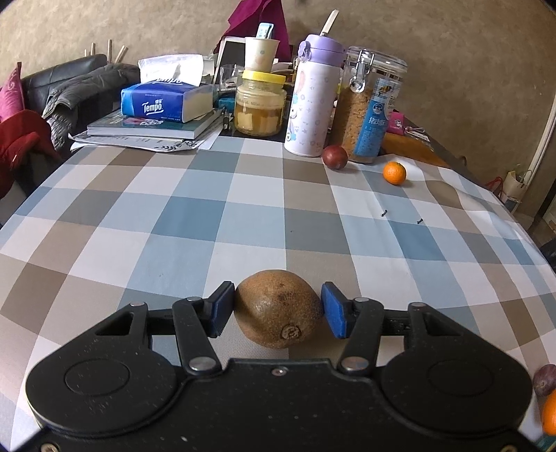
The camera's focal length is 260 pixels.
Jaw opening for the dark red round fruit at pixel (335, 158) in centimetres? Digits only.

4.0

Give me the depth of the lilac flask at pixel (314, 93). I need it in centimetres. Digits only.

33.2

What is the depth value of the small orange mandarin at pixel (395, 172) in centimetres? Digits only.

36.0

